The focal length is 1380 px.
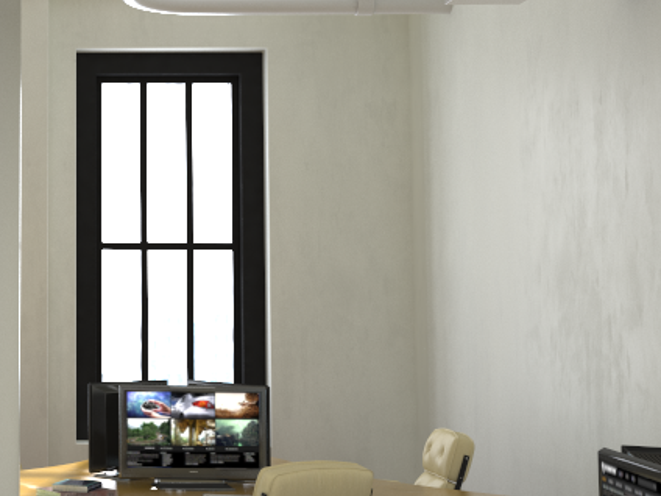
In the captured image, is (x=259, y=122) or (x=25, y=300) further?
(x=259, y=122)

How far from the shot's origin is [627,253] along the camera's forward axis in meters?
8.52

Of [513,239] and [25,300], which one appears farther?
[25,300]

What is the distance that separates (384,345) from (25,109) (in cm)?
352

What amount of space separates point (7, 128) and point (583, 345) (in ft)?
16.0

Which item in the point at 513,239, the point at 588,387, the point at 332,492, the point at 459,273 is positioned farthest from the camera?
the point at 459,273

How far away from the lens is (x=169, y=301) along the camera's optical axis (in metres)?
19.8

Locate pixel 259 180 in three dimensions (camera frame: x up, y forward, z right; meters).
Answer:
(0.57, 12.12, -0.58)

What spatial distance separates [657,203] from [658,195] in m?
0.04

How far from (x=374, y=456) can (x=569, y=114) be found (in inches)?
153

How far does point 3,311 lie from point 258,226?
281 inches

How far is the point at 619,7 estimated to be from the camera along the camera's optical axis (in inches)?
338

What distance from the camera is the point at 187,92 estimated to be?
39.8ft

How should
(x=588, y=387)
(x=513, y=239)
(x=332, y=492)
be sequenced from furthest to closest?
(x=513, y=239) → (x=588, y=387) → (x=332, y=492)

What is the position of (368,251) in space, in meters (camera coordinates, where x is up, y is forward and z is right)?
(-0.03, 12.11, 0.29)

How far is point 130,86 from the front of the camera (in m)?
19.6

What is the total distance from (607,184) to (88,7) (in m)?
4.82

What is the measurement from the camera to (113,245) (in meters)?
11.9

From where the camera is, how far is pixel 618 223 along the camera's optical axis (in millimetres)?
8632

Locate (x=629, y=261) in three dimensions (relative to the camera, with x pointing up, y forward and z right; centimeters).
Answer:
(-7, 850, 155)

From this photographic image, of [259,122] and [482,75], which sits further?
[259,122]

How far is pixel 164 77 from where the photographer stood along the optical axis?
39.7 ft

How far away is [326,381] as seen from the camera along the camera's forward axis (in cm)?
1197
